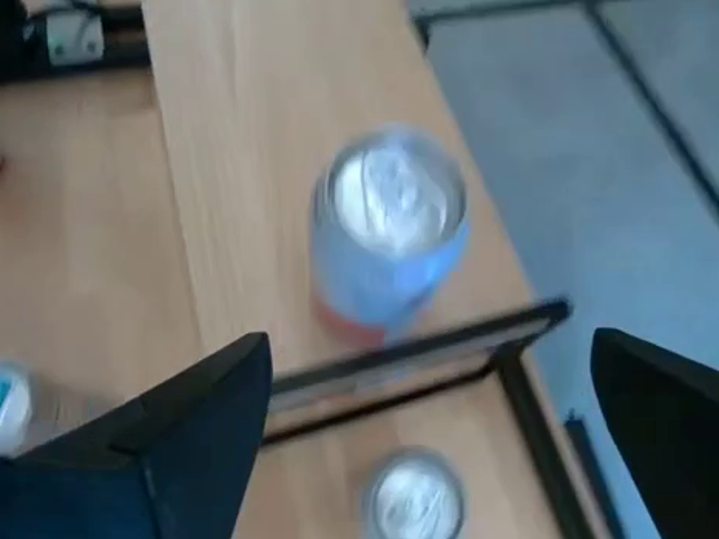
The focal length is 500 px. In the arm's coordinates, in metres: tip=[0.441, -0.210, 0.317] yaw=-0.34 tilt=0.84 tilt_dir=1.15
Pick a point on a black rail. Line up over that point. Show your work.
Black rail: pixel (420, 346)
Going straight down, the gripper lands at: (357, 487)
Error right in the image ~ 0.021 m
Error up in the image ~ 0.053 m
Image right, in the arm's axes = (cos(yaw), sin(yaw)) = (cos(-0.34), sin(-0.34)) = (0.943, -0.333)
Image up, in the arm's axes = (-sin(yaw), cos(yaw)) = (0.333, 0.943)
Move = error right * image right + error up * image up = 0.021 * (0.943, -0.333) + 0.053 * (0.333, 0.943) = (0.037, 0.043) m
New position = tip + move = (0.441, -0.210) + (0.037, 0.043) = (0.478, -0.167) m
Distance to move = sqrt(0.037**2 + 0.043**2) = 0.057 m
Lined up before moving (within 0.02 m)? 0.057 >= 0.02, so no
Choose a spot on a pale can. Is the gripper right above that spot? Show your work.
Pale can: pixel (388, 232)
Going straight down, the gripper lands at: (357, 487)
Error right in the image ~ -0.005 m (measured in the arm's xy plane; from this camera angle, the point appears right of the landing spot)
Error up in the image ~ 0.065 m
Image right, in the arm's axes = (cos(yaw), sin(yaw)) = (cos(-0.34), sin(-0.34)) = (0.943, -0.333)
Image up, in the arm's axes = (-sin(yaw), cos(yaw)) = (0.333, 0.943)
Move = error right * image right + error up * image up = -0.005 * (0.943, -0.333) + 0.065 * (0.333, 0.943) = (0.017, 0.063) m
New position = tip + move = (0.441, -0.210) + (0.017, 0.063) = (0.458, -0.147) m
Distance to move = sqrt(0.017**2 + 0.063**2) = 0.065 m
Lined up (within 0.02 m)? 0.065 >= 0.02, so no
